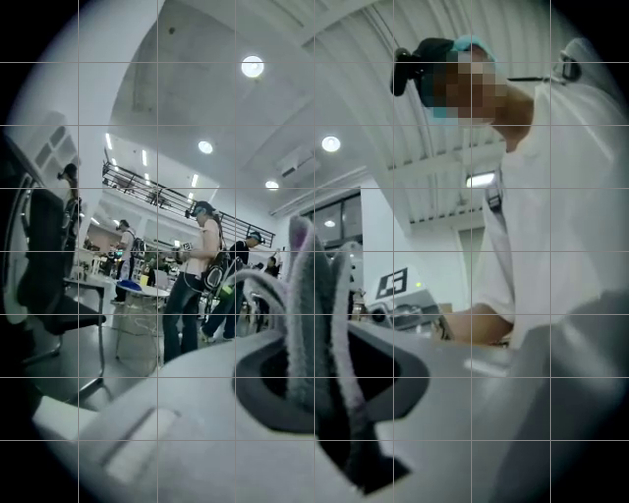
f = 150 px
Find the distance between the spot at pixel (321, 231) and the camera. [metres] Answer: ~5.95 meters.
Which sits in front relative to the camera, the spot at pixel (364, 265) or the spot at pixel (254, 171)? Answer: The spot at pixel (364, 265).
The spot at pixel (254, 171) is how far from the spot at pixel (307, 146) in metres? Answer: ~2.62 meters.
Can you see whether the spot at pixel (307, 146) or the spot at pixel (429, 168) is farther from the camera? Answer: The spot at pixel (307, 146).
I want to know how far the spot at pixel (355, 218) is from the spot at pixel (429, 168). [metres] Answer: ~3.37 meters.
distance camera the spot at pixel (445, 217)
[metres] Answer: ~2.97 meters.
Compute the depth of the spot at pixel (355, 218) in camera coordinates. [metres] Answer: ~5.09 meters.
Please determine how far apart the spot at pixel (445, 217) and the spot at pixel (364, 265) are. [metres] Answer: ~2.45 meters.
